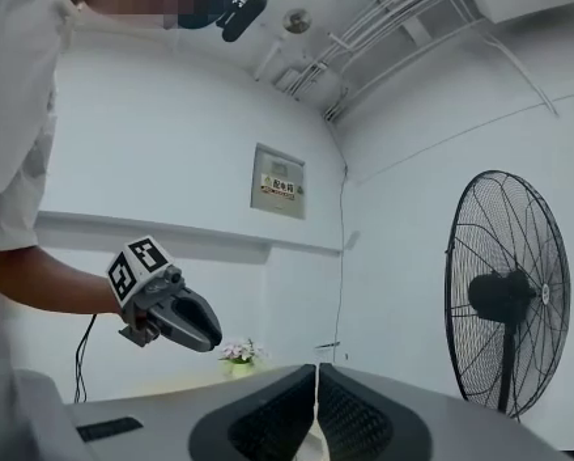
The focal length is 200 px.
From the camera's point of view, how much farther is point <285, 111> than point <402, 309>? Roughly is fine.

0.7 m.

Checking: how far is point <288, 221> from my camera right now? Roughly is fine.

1.5 m.

distance point <341, 291> and point <402, 309>
Roughly is fine.

0.6 m.

From where this photo was taken, how far away is point <341, 291>? Roughly is fine.

1.7 m.

